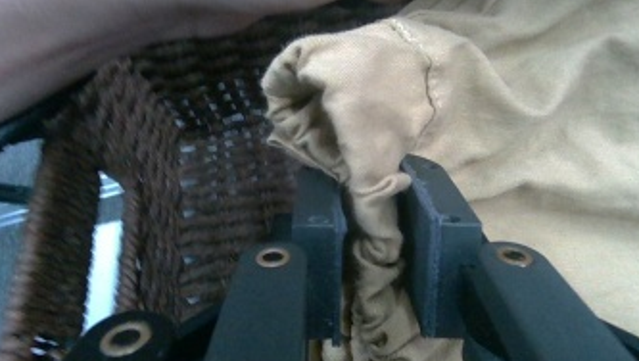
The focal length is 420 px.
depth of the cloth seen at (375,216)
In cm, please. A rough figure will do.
That's 9 centimeters.
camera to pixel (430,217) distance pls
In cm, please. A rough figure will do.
It's about 7 centimeters away.
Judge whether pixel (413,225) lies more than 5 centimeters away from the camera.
yes
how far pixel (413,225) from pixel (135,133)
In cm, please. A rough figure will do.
19 centimeters or so.
